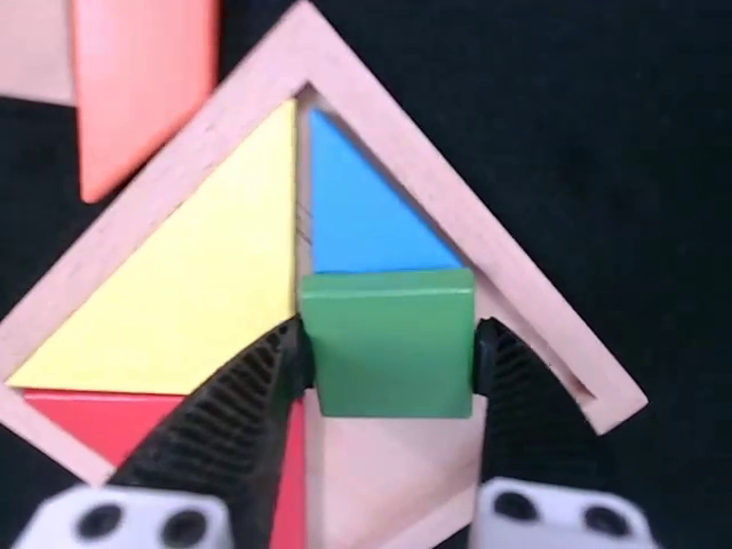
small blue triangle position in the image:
(360,212)
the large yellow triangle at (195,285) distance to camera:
0.119 m.
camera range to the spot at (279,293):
0.120 m.
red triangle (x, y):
(103,418)
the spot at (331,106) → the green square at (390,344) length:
0.053 m.
